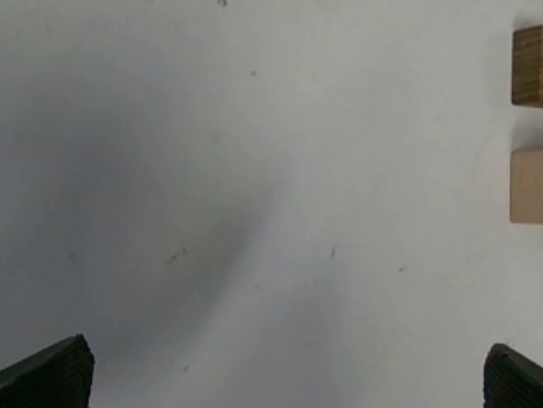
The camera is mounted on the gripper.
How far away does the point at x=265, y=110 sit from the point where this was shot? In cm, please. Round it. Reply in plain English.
Looking through the camera, the point at x=265, y=110 is about 22 cm away.

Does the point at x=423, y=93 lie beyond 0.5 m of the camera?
No.

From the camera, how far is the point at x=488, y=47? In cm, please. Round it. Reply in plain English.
The point at x=488, y=47 has a depth from the camera of 27 cm.

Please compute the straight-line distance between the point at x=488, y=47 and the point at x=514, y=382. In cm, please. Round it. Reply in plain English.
distance from the point at x=488, y=47 to the point at x=514, y=382 is roughly 18 cm

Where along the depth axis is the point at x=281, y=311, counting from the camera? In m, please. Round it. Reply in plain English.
In this image, the depth of the point at x=281, y=311 is roughly 0.22 m.

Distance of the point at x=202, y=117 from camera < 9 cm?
No.

